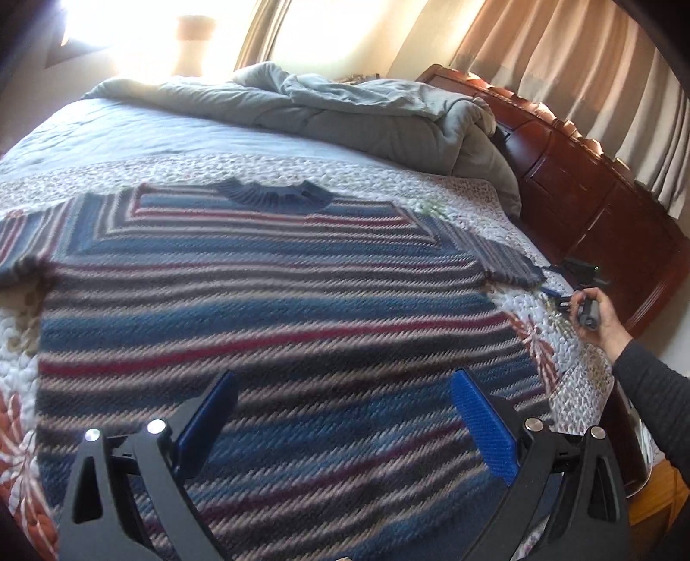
<question>depth from camera for pixel (x=561, y=215)
(Unit: mm)</question>
<answer>743</answer>
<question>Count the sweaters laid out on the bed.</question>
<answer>One.</answer>
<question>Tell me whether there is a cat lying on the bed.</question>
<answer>No, there isn't.</answer>
<question>How far away does pixel (x=413, y=165) sit from the point where this was shot? (Unit: mm)</question>
<answer>748</answer>
<question>Nearer to camera: pixel (x=211, y=368), or pixel (x=403, y=246)?</question>
<answer>pixel (x=211, y=368)</answer>
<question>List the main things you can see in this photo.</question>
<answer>A striped sweater, a bed with a floral quilt and a rumpled comforter, a wooden headboard, curtains, a person's hand and arm, and gripper fingers.</answer>
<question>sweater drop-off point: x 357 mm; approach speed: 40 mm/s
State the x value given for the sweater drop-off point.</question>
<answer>The x value for the sweater drop-off point is 357 mm.</answer>
<question>Could you check if the striped sweater at (x=268, y=311) is closer to the camera than 100 mm?</question>
<answer>No.</answer>
